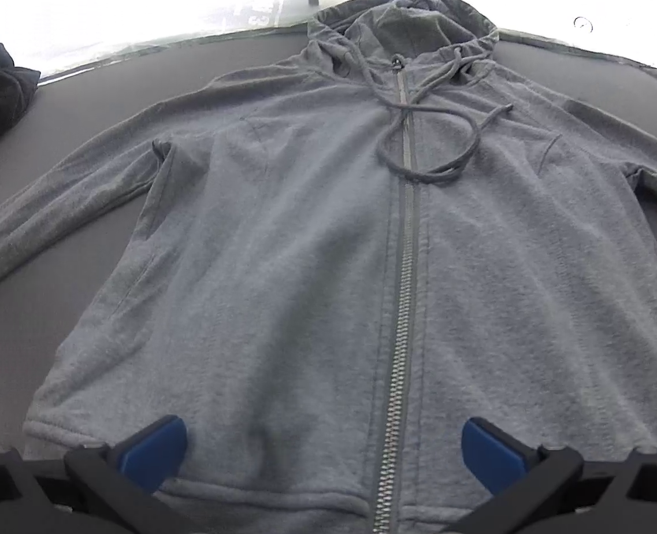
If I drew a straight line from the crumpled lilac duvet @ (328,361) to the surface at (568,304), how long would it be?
I can't answer that: there isn't a crumpled lilac duvet in the photo.
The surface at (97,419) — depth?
I'd estimate 0.174 m.
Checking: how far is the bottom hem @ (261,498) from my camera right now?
I'd say 0.150 m.
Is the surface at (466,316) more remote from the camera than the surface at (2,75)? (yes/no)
No
